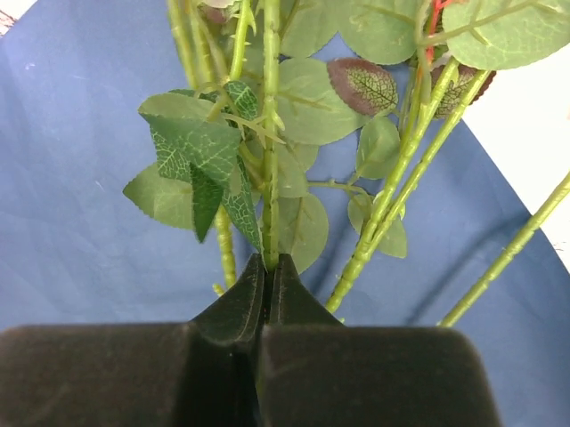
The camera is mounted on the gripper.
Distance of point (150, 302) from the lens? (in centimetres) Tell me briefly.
The camera is 17.4 cm from point (150, 302).
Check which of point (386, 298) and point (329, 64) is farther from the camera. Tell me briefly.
Point (386, 298) is further.
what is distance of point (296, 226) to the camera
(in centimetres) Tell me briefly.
Depth: 15.3 cm.
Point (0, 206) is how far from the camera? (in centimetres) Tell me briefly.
The camera is 16.3 cm from point (0, 206).
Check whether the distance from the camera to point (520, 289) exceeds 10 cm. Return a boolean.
true
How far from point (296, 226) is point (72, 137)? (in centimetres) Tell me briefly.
Roughly 10.5 cm.
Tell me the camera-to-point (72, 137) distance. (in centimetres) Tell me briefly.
That's 15.1 cm.
